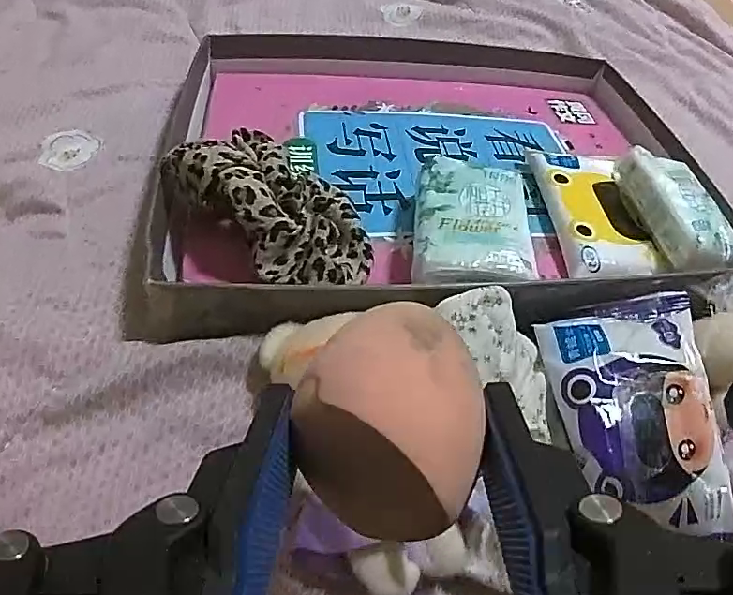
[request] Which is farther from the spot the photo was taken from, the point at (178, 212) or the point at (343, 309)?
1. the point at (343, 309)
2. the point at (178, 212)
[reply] 2
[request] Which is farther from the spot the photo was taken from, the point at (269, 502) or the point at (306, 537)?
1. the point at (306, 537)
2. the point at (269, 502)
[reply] 1
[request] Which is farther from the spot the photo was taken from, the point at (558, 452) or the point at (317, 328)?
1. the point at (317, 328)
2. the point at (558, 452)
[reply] 1
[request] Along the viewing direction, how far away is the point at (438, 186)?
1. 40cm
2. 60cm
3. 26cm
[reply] 3
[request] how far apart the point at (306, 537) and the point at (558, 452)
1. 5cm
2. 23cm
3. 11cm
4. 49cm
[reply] 3
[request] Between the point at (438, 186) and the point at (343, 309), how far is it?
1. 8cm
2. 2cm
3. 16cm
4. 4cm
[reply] 1
